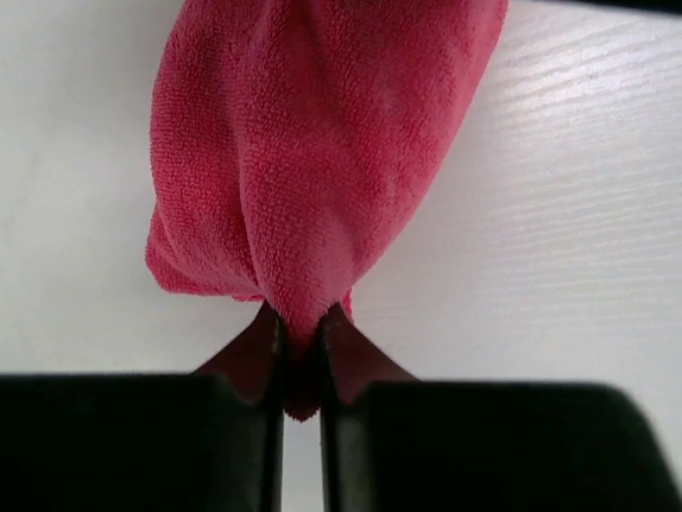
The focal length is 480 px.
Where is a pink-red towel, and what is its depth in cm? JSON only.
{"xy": [314, 120], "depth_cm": 11.6}
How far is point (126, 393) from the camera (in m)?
0.039
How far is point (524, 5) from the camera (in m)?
0.154
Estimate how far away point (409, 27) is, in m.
0.119
